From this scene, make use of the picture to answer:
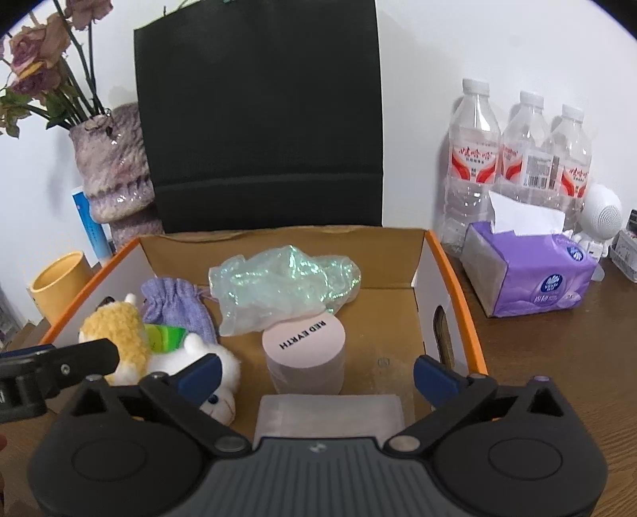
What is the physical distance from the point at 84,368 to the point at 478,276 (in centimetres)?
33.8

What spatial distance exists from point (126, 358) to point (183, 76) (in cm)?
25.7

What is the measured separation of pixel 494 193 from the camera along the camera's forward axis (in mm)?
273

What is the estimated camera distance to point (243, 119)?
9.15 inches

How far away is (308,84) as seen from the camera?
204 mm

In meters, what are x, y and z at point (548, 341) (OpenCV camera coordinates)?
(0.228, 0.054, 0.225)

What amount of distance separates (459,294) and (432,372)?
94mm

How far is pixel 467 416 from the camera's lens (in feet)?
0.212

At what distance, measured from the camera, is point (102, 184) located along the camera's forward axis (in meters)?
0.285

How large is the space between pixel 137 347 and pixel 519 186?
415 millimetres

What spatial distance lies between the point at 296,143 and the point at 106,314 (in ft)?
0.694

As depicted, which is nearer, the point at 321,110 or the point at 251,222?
the point at 321,110

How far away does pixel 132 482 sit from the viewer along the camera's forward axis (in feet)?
0.123

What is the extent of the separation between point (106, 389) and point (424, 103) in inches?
15.30

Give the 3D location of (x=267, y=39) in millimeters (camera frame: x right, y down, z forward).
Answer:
(-44, -211, 184)

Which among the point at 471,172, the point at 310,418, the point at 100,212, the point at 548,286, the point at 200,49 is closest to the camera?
the point at 310,418

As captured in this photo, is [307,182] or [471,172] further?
[471,172]

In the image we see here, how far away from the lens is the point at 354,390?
0.710 ft

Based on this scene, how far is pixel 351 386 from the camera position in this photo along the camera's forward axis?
22.0 centimetres

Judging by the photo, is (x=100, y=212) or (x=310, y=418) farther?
(x=100, y=212)

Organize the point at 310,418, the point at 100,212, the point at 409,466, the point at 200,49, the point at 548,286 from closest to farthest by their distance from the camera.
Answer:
1. the point at 409,466
2. the point at 310,418
3. the point at 200,49
4. the point at 548,286
5. the point at 100,212

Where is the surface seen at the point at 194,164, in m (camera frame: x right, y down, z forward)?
(-0.127, -0.125, 0.266)

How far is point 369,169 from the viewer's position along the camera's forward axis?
0.241 m
